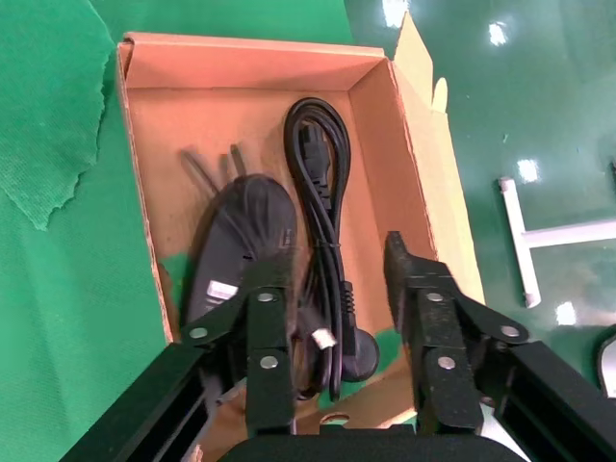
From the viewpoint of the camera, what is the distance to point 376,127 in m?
0.323

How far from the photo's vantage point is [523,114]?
1.678m

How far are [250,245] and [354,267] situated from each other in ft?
0.316

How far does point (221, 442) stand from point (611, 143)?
93.53 inches

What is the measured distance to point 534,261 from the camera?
1569 millimetres

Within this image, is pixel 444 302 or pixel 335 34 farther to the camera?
pixel 335 34

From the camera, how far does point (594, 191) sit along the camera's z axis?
1.854 m

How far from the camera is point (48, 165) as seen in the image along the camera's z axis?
23.2 centimetres

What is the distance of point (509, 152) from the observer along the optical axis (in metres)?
1.601

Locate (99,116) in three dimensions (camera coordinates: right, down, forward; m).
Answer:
(-0.122, -0.067, 0.248)

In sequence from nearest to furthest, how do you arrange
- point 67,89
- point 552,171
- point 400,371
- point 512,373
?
1. point 512,373
2. point 67,89
3. point 400,371
4. point 552,171

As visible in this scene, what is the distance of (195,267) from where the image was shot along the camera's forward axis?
0.246 meters

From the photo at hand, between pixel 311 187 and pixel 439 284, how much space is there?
0.185m

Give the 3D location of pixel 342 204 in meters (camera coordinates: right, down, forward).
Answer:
(0.026, -0.020, 0.323)

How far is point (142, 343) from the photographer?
0.792 ft

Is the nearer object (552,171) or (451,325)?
(451,325)

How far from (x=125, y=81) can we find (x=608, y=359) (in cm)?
199.5

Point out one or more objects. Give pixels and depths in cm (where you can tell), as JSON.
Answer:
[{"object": "power cord", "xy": [320, 183]}, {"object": "mouse", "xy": [242, 236], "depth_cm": 25.6}]
